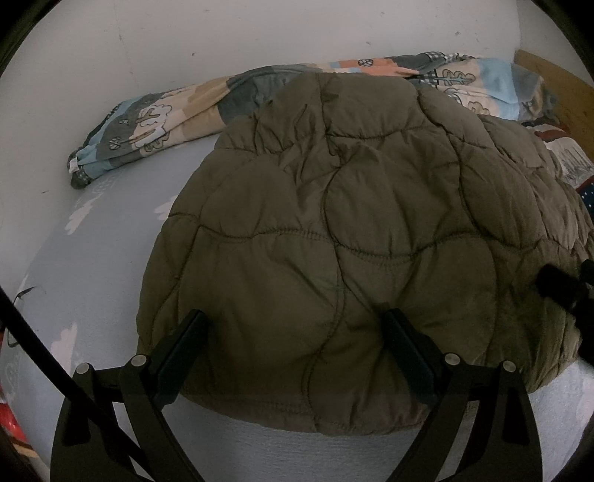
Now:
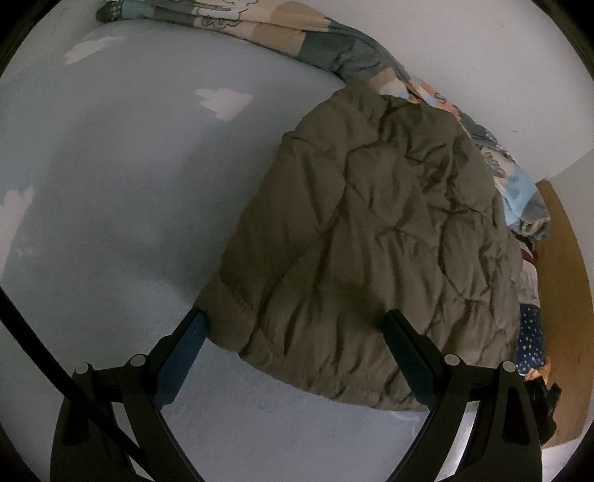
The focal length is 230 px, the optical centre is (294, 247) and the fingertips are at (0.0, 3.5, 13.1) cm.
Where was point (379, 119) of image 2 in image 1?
[252, 139]
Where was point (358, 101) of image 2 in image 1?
[229, 140]
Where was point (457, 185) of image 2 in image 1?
[339, 130]
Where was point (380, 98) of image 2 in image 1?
[247, 121]
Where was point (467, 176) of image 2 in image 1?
[347, 110]
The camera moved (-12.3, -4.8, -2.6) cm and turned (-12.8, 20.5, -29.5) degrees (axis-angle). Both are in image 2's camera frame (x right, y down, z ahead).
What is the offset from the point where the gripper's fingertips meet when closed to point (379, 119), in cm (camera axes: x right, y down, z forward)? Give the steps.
Same point in image 1: (252, 139)
Lens distortion: too large to triangulate
Depth ~ 18.9 cm
Right of the camera ~ 8.4 cm
Down from the camera ~ -12.6 cm
Offset = (right, down, depth) - fingertips = (8.4, -12.6, 18.9) - (0.0, 3.5, 13.1) = (8.4, -16.1, 5.8) cm
If I closed now, would that point be between the fingertips? no
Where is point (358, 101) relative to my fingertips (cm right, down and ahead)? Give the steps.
Same point in image 1: (229, 140)
Lens distortion: too large to triangulate
Depth ~ 18.6 cm
Right of the camera ~ 6.2 cm
Down from the camera ~ -14.4 cm
Offset = (right, down, depth) - fingertips = (6.2, -14.4, 18.6) - (0.0, 3.5, 13.1) = (6.2, -17.9, 5.5) cm
If I closed now, would that point be between the fingertips? no
